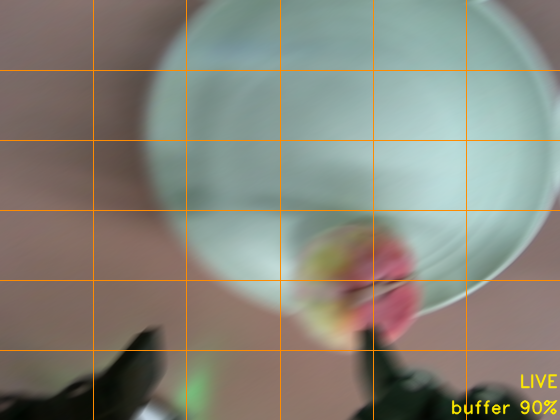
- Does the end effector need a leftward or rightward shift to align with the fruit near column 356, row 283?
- Right.
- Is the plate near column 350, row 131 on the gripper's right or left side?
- Right.
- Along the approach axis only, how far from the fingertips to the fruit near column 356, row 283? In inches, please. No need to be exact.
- Approx. 1 in.
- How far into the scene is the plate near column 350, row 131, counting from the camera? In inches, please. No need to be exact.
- Approx. 8 in.
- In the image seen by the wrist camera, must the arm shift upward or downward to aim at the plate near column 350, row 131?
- Up.
